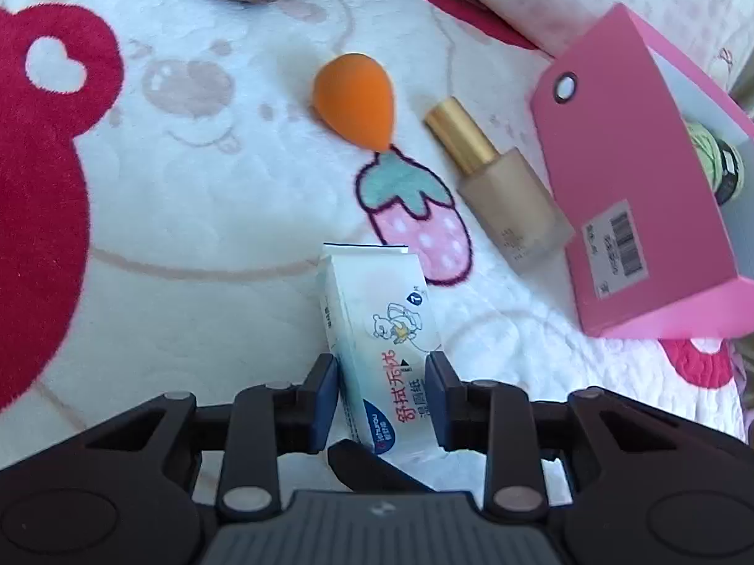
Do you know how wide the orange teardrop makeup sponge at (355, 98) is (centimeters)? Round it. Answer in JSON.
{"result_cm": 4}
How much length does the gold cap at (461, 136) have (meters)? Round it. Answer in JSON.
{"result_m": 0.04}
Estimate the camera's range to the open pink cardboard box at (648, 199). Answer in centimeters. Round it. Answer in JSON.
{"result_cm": 22}
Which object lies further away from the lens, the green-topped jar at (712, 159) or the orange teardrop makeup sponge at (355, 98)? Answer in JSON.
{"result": "green-topped jar"}
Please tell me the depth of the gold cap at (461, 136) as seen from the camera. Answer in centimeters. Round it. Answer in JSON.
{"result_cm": 25}
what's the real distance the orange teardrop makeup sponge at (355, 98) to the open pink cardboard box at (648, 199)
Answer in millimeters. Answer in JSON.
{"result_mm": 168}
